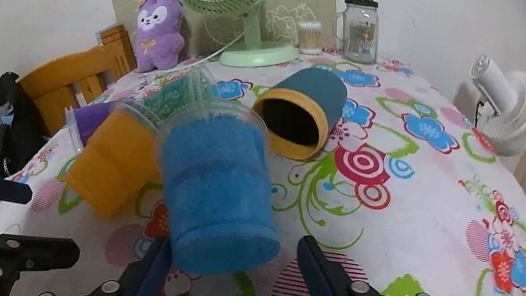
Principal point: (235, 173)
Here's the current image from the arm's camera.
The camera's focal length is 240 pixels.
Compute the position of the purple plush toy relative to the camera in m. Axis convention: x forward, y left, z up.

(0.470, 0.174, 0.318)

